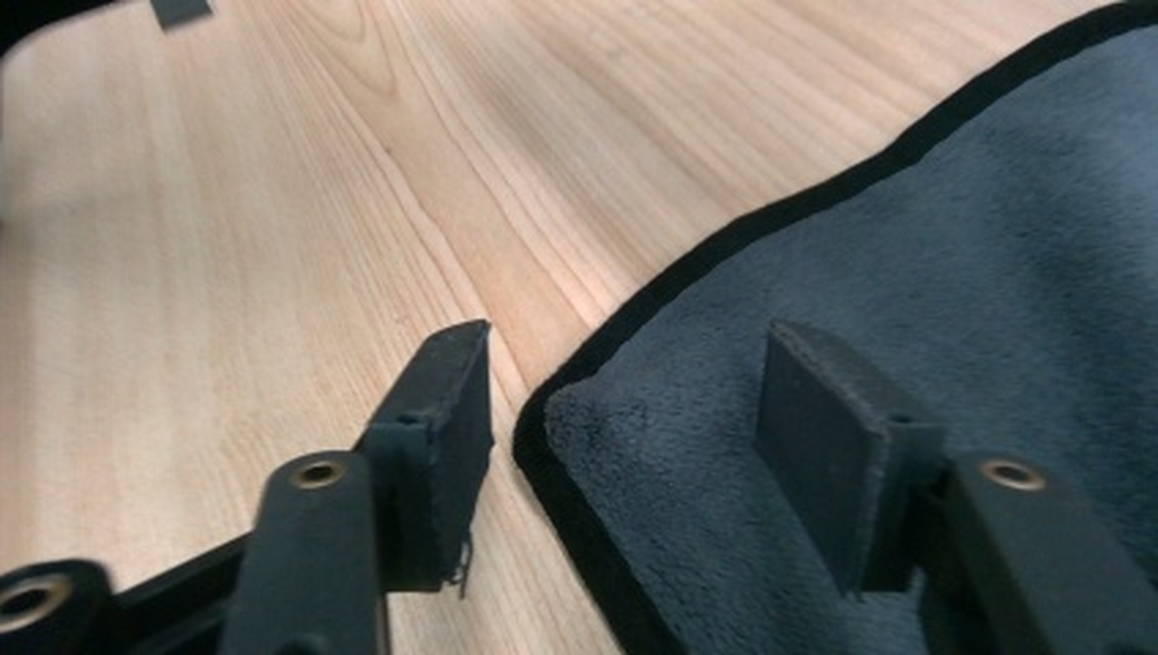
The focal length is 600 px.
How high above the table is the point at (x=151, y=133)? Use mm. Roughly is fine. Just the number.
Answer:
0
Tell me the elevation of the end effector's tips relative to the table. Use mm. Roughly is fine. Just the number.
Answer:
20
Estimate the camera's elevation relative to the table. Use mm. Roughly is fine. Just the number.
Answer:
119
